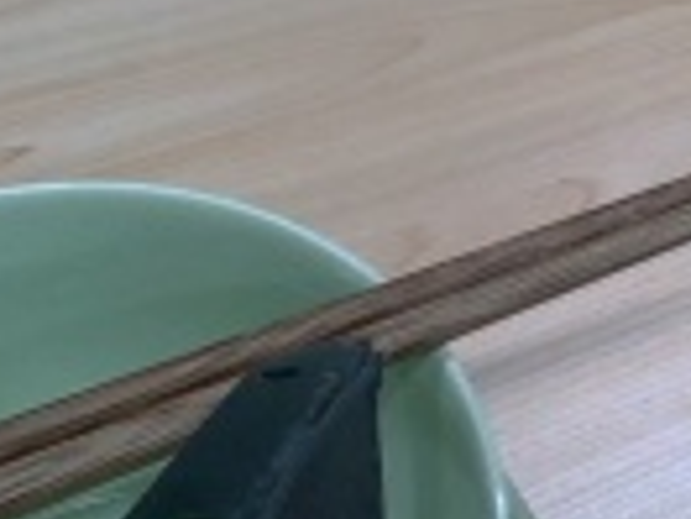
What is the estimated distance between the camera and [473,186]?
10.54 inches

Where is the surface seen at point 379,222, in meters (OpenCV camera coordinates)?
(0.009, -0.008, 0.262)

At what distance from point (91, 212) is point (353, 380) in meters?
0.095

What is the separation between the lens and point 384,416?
0.173 meters

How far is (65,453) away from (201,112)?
15.4 centimetres

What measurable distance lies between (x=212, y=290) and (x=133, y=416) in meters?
0.036

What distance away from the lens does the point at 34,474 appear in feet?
0.473

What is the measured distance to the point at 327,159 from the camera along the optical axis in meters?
0.276

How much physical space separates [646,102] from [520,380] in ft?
0.297

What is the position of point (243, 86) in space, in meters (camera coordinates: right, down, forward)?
(-0.023, -0.042, 0.294)

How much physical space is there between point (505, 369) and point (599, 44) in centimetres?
10.5

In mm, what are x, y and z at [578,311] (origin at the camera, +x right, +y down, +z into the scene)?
(51, 11, 242)

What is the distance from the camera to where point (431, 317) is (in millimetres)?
153

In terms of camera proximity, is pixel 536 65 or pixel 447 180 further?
pixel 536 65

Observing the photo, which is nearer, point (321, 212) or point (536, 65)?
point (321, 212)

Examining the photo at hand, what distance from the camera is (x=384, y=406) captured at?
0.564 feet

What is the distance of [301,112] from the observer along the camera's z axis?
28.6cm

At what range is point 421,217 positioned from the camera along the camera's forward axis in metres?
0.263

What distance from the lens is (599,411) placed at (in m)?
0.226

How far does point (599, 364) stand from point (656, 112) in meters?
0.078
